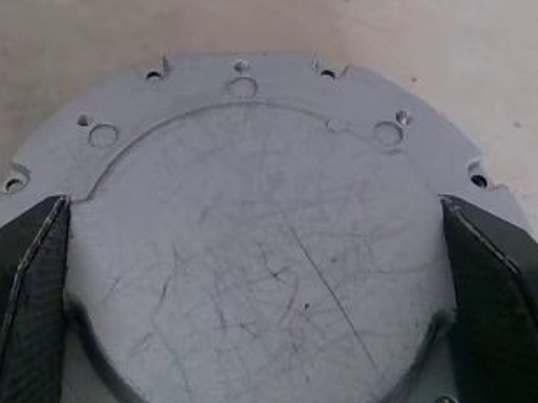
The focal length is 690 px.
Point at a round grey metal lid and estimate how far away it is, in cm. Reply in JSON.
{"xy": [258, 284], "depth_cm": 9.5}
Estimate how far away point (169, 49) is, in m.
0.160
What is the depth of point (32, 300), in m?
0.082
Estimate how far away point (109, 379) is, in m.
0.090
